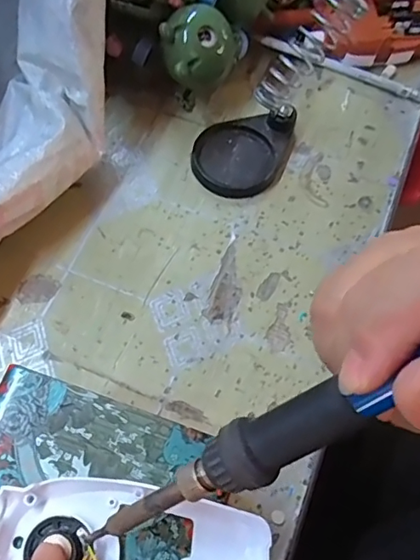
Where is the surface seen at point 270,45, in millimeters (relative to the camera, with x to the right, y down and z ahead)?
(51, -205, 486)

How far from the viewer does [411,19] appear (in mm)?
480

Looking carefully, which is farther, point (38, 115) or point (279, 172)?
point (279, 172)

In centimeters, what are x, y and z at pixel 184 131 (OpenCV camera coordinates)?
(-2.2, -12.1, 44.2)

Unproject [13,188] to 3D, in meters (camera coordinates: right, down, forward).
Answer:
(-0.124, -0.057, 0.326)

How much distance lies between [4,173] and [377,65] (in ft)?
1.091

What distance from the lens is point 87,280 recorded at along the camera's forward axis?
14.52 inches

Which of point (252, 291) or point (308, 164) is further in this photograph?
point (308, 164)

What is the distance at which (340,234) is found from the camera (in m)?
0.407

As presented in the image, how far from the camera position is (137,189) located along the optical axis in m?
0.410

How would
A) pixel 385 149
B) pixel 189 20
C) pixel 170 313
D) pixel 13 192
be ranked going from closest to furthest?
pixel 13 192 → pixel 170 313 → pixel 189 20 → pixel 385 149

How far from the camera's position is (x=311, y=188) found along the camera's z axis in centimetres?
42.5

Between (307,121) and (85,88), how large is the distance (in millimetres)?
193

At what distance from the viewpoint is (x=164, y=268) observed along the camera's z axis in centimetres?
37.8

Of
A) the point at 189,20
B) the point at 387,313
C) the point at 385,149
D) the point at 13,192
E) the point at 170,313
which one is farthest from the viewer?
the point at 385,149

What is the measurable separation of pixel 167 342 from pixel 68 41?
201mm

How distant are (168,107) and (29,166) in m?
0.159

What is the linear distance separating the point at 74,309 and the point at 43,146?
110mm

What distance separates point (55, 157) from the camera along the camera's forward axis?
34.7 centimetres

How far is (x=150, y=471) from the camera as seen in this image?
0.226 meters

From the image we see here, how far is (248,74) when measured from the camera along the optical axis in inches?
18.67

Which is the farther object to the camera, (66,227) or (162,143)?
(162,143)

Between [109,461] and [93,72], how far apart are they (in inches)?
9.97
